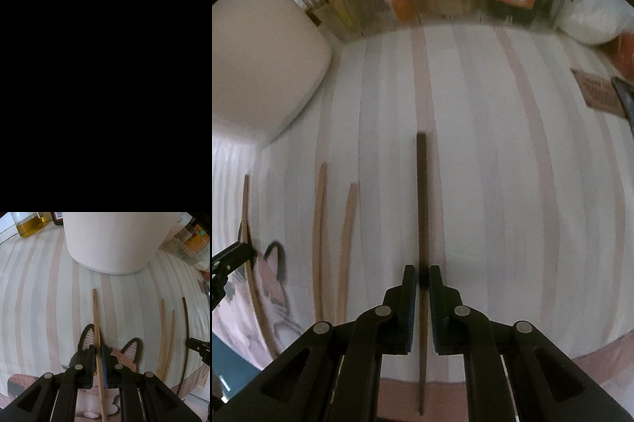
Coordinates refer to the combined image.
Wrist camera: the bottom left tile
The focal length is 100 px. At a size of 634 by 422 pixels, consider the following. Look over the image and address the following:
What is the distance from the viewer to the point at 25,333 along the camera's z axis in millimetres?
115

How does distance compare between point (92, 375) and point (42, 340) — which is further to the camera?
point (42, 340)

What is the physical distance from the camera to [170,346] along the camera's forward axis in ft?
0.489

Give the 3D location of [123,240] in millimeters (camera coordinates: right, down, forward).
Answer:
(22, -80, 81)

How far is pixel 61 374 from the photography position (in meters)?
0.065

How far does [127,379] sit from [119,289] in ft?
0.403

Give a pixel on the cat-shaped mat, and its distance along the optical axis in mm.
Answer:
(128, 355), 135 mm

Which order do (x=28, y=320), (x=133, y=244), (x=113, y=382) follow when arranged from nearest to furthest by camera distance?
1. (x=113, y=382)
2. (x=133, y=244)
3. (x=28, y=320)

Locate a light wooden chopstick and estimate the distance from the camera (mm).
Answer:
(96, 315), 135 mm

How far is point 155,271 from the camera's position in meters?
0.168

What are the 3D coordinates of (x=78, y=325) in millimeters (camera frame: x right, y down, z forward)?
(-36, 12, 130)

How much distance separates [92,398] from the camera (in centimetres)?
11.6

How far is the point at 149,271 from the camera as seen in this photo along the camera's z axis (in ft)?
0.540

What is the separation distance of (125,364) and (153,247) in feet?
0.566

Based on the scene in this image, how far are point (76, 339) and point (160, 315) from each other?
0.142 m

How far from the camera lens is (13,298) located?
0.117m

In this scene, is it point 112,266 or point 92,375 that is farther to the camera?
point 112,266

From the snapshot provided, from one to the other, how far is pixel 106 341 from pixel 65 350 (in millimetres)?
59

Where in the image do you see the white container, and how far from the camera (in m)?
(112,241), 0.083 m

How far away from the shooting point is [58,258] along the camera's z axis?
5.52 inches
